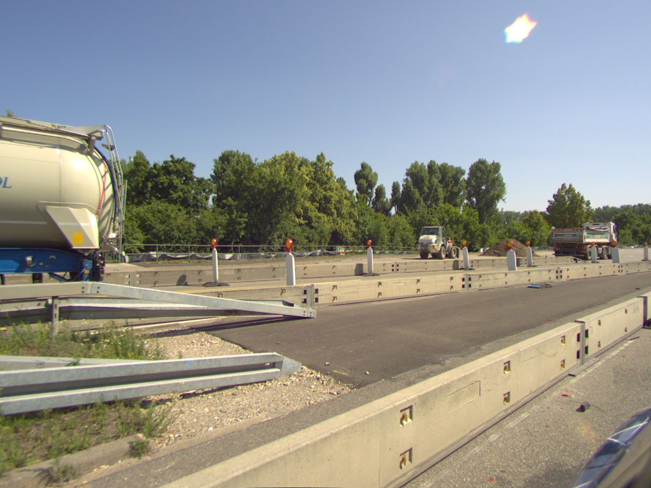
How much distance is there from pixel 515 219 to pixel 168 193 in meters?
57.9

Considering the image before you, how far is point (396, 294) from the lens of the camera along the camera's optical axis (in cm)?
1103

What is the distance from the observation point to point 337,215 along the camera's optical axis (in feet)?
138

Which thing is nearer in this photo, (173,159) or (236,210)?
(236,210)

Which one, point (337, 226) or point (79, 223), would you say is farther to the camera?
point (337, 226)

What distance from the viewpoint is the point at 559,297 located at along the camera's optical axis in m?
11.3

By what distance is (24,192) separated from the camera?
7319 millimetres

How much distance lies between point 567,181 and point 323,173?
62789 mm

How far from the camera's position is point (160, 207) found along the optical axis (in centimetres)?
2581

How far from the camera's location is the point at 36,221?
762 cm

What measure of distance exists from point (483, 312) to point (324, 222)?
30.7 metres

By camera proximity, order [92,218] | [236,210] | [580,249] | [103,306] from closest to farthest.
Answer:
1. [103,306]
2. [92,218]
3. [236,210]
4. [580,249]

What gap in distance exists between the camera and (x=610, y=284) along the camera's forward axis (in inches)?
580

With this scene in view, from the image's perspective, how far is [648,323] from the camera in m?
7.68

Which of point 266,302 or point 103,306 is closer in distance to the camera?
point 103,306

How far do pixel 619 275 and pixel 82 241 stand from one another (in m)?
21.0

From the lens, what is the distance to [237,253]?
26739 mm

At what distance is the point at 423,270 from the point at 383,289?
416 inches

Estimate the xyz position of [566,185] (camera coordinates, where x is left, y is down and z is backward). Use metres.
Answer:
(-46.83, -11.07, -82.23)

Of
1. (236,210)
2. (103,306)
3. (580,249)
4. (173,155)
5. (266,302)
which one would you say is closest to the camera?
(103,306)

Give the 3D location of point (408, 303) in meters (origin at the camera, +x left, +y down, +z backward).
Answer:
(-2.04, 1.42, -10.19)

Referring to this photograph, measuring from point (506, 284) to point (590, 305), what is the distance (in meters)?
4.06

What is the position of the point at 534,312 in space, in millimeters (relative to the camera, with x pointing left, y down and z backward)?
(-4338, 1386, -8806)
